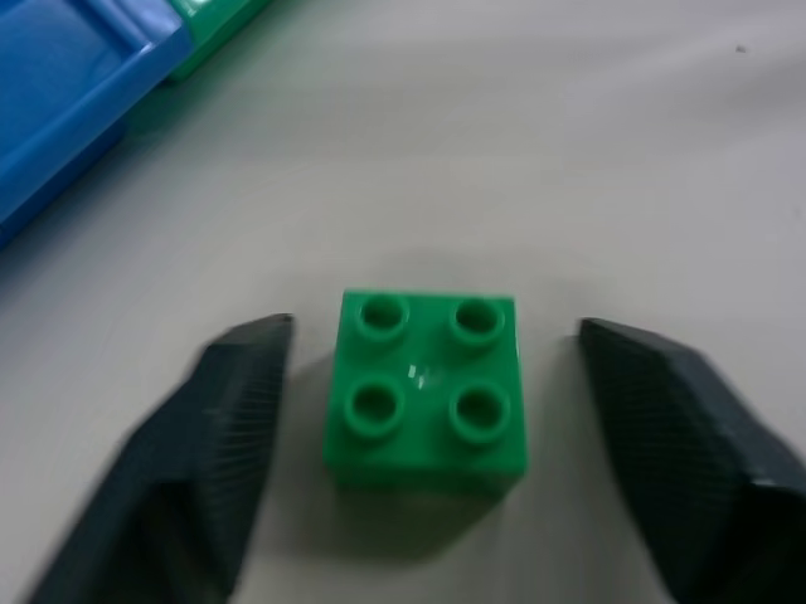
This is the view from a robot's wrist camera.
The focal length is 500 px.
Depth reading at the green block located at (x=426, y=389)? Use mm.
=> 85 mm
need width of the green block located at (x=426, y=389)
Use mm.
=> 32 mm
